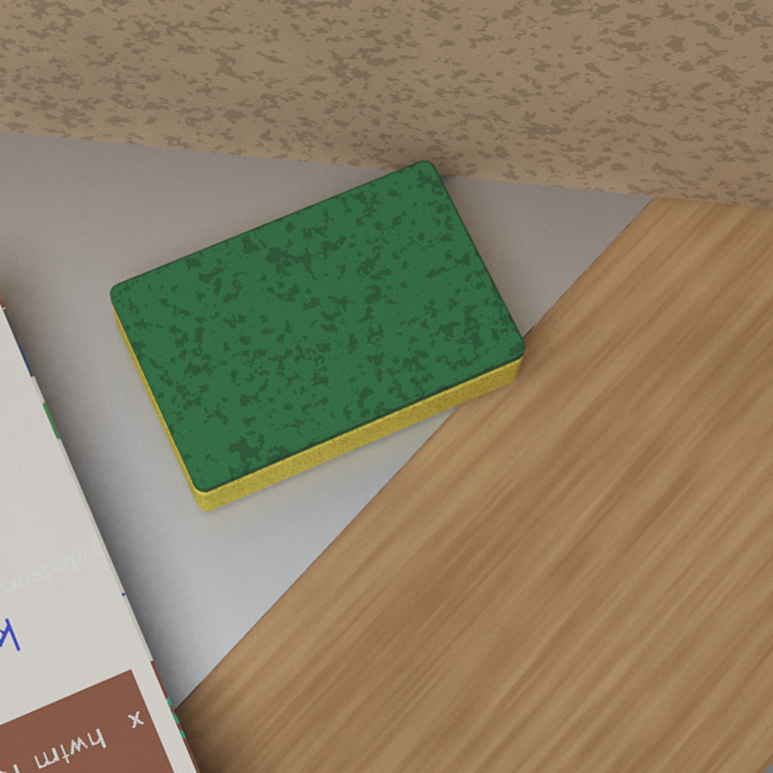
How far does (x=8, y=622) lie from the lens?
589mm

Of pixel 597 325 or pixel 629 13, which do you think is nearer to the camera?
pixel 629 13

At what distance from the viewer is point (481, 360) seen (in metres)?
0.626

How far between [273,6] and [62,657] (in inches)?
7.47

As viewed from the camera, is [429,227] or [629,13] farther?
[429,227]

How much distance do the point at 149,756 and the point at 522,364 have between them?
0.172 metres

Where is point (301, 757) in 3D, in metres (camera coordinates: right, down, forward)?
(-0.025, 0.108, 0.615)

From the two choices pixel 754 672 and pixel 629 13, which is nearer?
pixel 629 13

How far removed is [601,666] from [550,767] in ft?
0.112

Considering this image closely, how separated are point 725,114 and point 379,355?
124 millimetres

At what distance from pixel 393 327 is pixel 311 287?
27 mm

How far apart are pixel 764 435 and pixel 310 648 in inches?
6.11

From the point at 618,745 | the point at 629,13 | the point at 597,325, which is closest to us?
the point at 629,13

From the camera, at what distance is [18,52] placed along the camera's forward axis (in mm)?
623

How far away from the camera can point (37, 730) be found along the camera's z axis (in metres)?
0.579

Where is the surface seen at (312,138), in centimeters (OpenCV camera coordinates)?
(-2.3, -7.7, 65.9)

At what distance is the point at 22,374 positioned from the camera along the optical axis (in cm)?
61.3

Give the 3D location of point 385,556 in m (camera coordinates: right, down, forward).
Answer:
(0.000, 0.051, 0.636)

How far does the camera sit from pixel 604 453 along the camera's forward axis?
2.130 feet

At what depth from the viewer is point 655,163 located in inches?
25.73

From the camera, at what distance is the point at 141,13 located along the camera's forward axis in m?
0.594

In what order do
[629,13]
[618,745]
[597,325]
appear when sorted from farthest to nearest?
[597,325] > [618,745] > [629,13]

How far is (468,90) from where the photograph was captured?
0.619 metres
